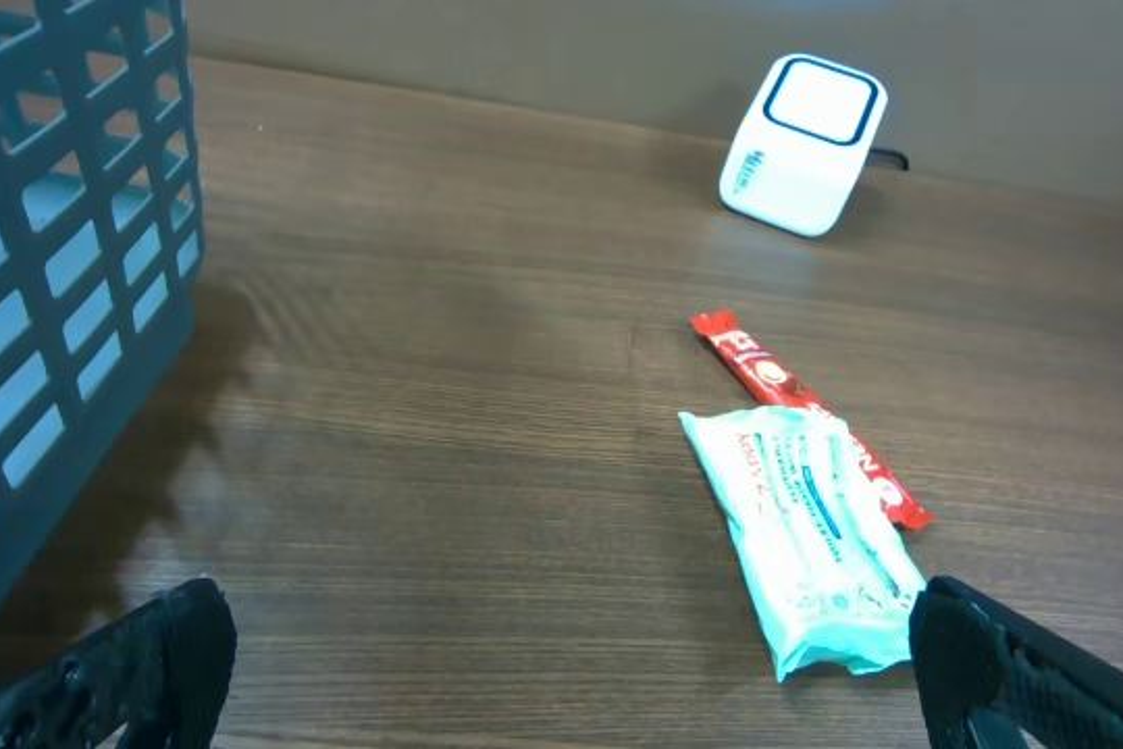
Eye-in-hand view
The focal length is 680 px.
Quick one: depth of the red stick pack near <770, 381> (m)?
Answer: Roughly 0.352 m.
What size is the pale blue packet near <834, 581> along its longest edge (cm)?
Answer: About 11.6 cm.
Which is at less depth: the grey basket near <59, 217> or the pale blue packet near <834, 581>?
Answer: It looks like the grey basket is nearer.
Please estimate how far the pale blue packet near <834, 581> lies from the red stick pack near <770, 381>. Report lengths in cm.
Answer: Straight line: 12.5 cm.
